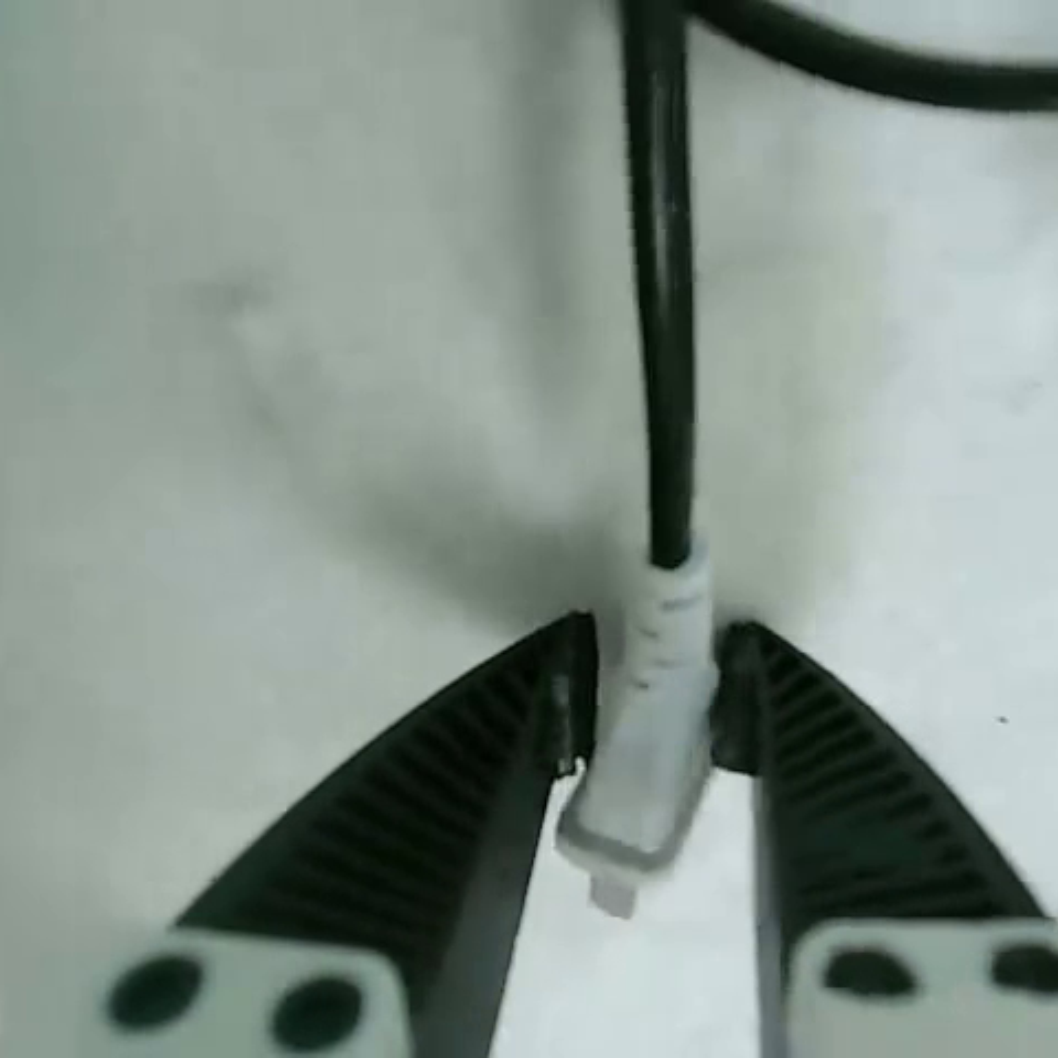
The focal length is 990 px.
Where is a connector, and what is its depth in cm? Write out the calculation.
Position in the image: (627, 821)
Edge pixels: (606, 714), (708, 745)
Apparent span = √((708 − 606)² + (745 − 714)²) = 107 px
True span ≈ 1.3 cm
Distance from the camera = focal length × true span / apparent span = 990 × 1.3 / 107 = 12.0 cm
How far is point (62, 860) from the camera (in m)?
0.157
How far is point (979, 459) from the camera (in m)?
0.117
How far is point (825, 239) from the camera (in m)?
0.106
